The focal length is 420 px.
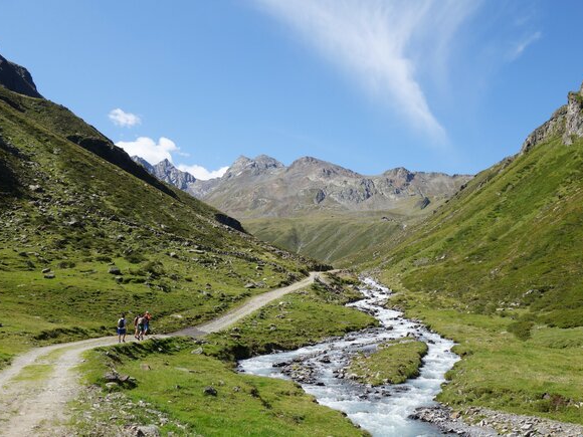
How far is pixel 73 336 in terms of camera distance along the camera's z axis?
52251 mm

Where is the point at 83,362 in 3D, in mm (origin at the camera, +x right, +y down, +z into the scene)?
(-18297, 12746, 38516)

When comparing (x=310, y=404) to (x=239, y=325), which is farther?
(x=239, y=325)

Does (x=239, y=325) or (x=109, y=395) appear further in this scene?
(x=239, y=325)

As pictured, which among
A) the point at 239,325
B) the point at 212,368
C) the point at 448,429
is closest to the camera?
the point at 448,429

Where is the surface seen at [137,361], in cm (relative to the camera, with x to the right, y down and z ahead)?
(-1577, 1469, 4437)

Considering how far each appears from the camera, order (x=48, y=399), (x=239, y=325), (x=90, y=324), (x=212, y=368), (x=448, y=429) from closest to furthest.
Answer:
1. (x=48, y=399)
2. (x=448, y=429)
3. (x=212, y=368)
4. (x=90, y=324)
5. (x=239, y=325)

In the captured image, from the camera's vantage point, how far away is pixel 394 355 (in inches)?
2173

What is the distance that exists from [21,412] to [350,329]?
60.8 meters

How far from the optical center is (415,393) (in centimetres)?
4279

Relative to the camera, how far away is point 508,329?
66631mm

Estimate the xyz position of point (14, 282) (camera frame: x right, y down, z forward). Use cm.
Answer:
(-4313, 1008, 6868)

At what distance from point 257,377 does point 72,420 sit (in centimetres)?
2399

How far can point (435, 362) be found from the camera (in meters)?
54.5

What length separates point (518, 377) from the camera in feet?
134

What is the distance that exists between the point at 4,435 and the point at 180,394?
41.8 ft

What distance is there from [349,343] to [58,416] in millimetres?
49914

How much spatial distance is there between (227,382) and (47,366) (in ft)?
50.0

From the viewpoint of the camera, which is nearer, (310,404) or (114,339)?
(310,404)

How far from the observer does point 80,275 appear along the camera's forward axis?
3088 inches

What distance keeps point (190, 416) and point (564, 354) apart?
45213mm

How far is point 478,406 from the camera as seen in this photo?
120 feet

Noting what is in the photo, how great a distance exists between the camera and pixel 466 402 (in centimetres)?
3779
